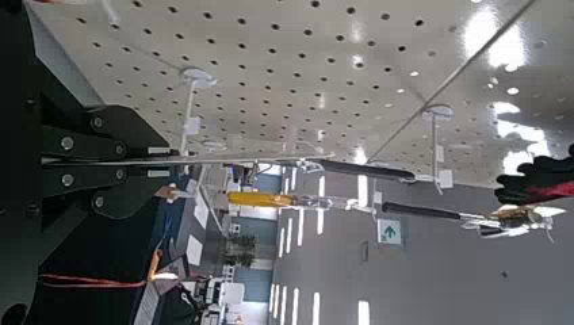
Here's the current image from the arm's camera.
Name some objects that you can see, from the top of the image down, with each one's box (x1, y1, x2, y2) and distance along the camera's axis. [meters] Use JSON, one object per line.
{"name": "white perforated pegboard", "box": [31, 0, 574, 187], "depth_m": 0.308}
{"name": "white metal hook", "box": [180, 66, 217, 156], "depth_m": 0.323}
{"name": "white metal hook", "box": [422, 104, 454, 195], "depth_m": 0.352}
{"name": "black red glove", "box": [495, 145, 574, 206], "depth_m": 0.319}
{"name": "orange cord", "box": [38, 249, 162, 288], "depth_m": 1.326}

